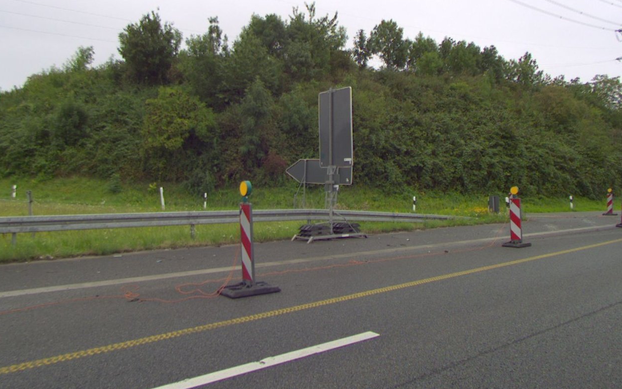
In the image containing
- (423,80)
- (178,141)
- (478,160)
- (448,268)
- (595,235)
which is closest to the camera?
(448,268)

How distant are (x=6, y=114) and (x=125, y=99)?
39.6 ft

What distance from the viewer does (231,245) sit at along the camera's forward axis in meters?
11.5

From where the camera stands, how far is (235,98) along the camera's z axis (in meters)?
38.1

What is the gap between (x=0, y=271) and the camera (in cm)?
764

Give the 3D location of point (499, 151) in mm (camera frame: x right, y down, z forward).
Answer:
(14749, -3239, 40198)

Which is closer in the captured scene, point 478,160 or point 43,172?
point 43,172

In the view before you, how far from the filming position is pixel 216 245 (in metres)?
11.5

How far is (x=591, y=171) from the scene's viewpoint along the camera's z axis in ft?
147

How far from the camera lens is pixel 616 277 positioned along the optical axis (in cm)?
846

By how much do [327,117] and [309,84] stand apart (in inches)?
1143

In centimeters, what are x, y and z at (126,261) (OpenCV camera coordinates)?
(-336, 118, 875)

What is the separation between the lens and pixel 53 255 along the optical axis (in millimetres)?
9167

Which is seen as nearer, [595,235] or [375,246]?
[375,246]

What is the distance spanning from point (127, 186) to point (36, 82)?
22.7 meters

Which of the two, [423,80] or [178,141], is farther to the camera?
[423,80]

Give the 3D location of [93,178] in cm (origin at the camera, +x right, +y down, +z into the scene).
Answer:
(-1483, -106, 3240)

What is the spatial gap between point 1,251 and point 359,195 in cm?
2551

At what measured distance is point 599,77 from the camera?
7421 centimetres

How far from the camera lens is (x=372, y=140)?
33.9 meters

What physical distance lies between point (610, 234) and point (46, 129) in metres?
35.2

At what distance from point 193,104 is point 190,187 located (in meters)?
5.48

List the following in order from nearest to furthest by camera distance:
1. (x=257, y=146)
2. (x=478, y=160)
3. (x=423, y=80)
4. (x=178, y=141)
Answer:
(x=178, y=141)
(x=257, y=146)
(x=478, y=160)
(x=423, y=80)
